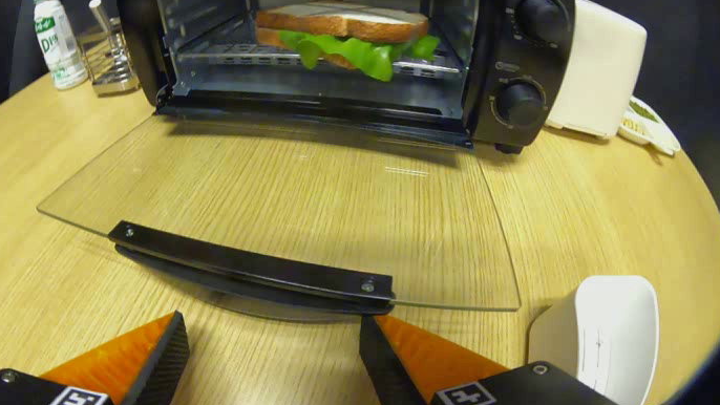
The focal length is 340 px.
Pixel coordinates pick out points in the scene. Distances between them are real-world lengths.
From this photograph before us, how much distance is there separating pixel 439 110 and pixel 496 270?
13.4 cm

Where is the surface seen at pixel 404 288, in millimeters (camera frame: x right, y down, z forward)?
(26, 52, 179)

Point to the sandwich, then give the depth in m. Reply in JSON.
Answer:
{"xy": [348, 38], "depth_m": 0.199}

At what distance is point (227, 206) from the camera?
0.207 m

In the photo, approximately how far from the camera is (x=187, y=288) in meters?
0.165

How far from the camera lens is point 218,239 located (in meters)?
0.189

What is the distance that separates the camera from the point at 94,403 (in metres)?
0.054

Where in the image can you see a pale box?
(600, 66)

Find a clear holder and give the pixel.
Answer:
(109, 56)

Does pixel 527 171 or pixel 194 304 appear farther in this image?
pixel 527 171

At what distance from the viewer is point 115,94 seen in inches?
11.79

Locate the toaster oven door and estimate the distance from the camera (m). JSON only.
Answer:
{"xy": [280, 208], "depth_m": 0.210}

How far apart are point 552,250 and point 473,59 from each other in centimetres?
15.1

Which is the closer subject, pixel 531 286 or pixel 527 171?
pixel 531 286

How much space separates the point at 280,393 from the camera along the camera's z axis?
0.445 ft

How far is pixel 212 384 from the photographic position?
0.133 meters

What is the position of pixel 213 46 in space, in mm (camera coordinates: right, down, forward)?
(-126, -164, 261)

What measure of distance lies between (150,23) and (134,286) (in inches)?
8.20

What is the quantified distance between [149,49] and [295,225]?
7.17 inches

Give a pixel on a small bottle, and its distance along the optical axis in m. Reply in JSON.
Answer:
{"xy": [59, 40], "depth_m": 0.262}

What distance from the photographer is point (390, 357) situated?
112 millimetres

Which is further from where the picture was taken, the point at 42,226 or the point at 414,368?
the point at 42,226
